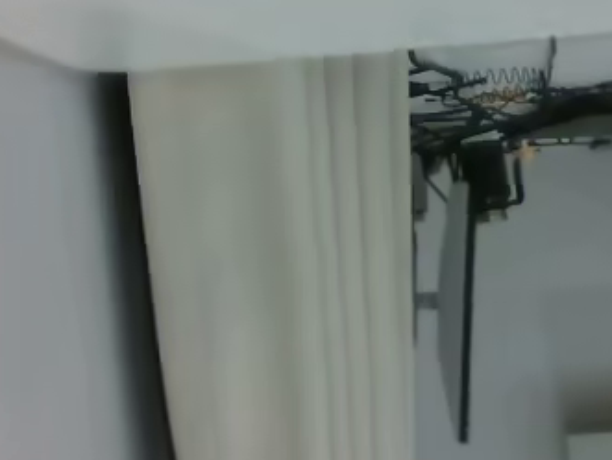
Along the camera's viewing axis, the surface at (524, 82) is 138.5 cm out.
Measured from the camera, the surface at (187, 233) is 70.4 cm away.
A straight line from the curtain seen at (283, 324) to the surface at (139, 0) would be 25.7 cm long.
Measured point to point, the surface at (239, 226) and the surface at (590, 189) are 238.8 cm apart.
Of the surface at (12, 45) and the curtain seen at (283, 324), the one with the larger depth is the curtain seen at (283, 324).
